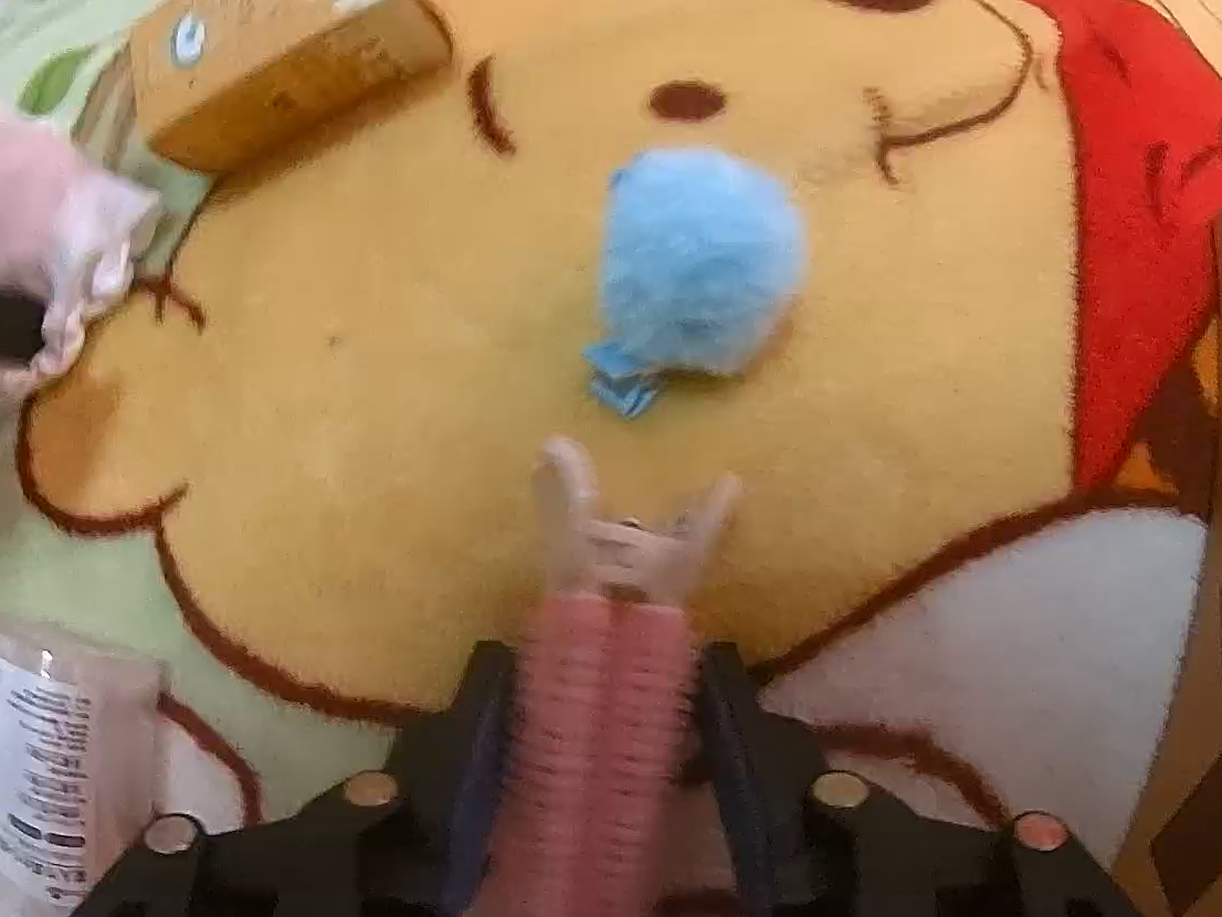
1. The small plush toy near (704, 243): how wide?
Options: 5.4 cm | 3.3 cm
3.3 cm
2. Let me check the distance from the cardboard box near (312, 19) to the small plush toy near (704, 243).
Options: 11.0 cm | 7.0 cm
11.0 cm
